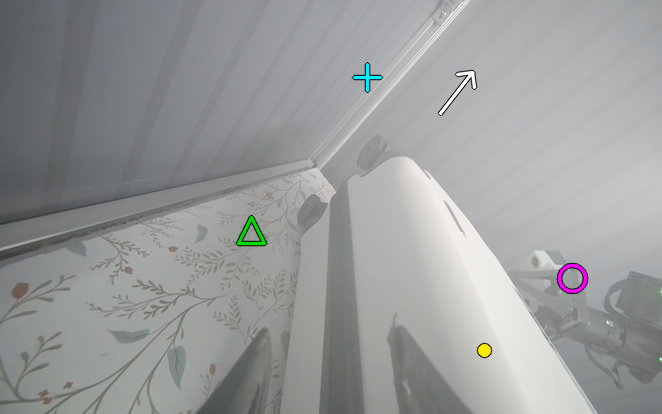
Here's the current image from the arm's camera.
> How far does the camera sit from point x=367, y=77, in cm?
51.3 cm.
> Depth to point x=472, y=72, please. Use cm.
51.1 cm.
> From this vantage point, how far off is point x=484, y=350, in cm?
14.6 cm.
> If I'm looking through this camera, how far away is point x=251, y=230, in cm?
35.2 cm.
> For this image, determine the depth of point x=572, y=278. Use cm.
36.2 cm.
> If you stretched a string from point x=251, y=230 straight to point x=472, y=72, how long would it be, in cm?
55.6 cm.
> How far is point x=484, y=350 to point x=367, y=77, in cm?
50.9 cm.
